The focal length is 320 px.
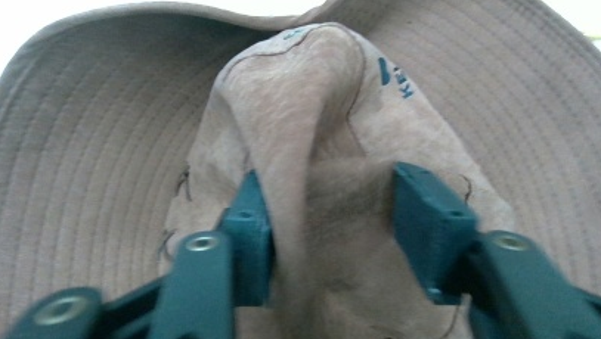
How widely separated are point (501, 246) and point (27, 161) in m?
0.21

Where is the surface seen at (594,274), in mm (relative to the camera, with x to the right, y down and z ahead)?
(156, 56, 167)

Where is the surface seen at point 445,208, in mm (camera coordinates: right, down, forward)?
(34, 9, 75)

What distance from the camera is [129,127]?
187mm

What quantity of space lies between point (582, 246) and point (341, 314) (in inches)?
6.26

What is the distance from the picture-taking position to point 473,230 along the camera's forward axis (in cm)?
7.3

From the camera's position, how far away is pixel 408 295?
0.10m

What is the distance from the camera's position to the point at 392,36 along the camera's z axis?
0.20 metres

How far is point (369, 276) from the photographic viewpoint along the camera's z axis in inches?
3.85

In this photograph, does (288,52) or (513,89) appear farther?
(513,89)

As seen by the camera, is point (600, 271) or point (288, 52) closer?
point (288, 52)

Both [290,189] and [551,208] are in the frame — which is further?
[551,208]

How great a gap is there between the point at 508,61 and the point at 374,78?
0.412ft

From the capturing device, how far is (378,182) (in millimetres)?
100

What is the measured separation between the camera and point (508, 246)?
67mm

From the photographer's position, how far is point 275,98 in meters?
0.09

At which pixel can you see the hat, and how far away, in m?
(102,142), 0.183 m

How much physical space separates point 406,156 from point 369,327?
57 mm
